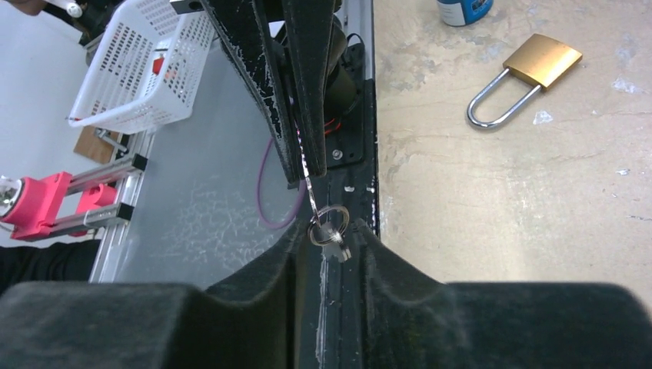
Query: By how much should the gripper move forward to bring its tips level with the brass padlock seen at (544,58)? Give it in inches.
Result: 9.3 inches
Query: how far is the brass padlock seen at (544,58) off the gripper centerline, left or right? Give it in inches.
Result: Right by 8.7 inches
